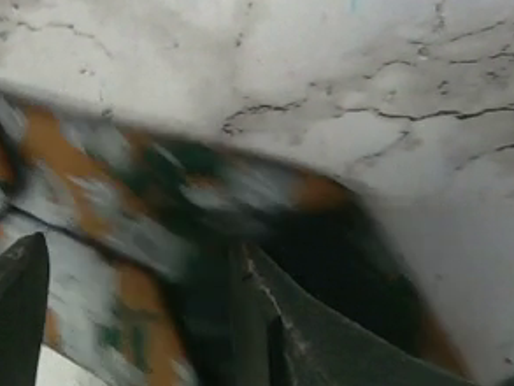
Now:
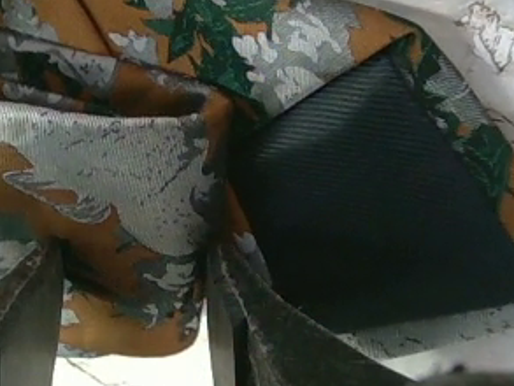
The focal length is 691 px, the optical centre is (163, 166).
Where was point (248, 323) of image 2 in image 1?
on the gripper
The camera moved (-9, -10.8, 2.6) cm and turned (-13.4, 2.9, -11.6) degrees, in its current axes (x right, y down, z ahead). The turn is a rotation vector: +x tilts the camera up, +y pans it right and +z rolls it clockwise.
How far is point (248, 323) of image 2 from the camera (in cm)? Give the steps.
In image 1: it moves with the camera, so can't triangulate
Estimated depth ~ 9.6 cm
